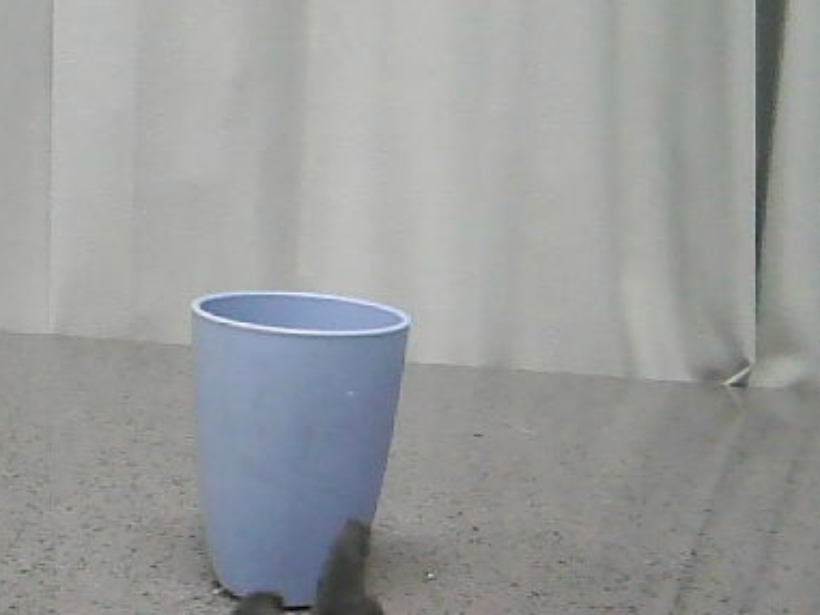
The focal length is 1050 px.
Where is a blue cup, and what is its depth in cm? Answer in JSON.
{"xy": [298, 370], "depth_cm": 34.4}
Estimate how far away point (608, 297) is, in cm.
78.1
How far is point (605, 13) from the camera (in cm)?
71.4
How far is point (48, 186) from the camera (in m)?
0.76
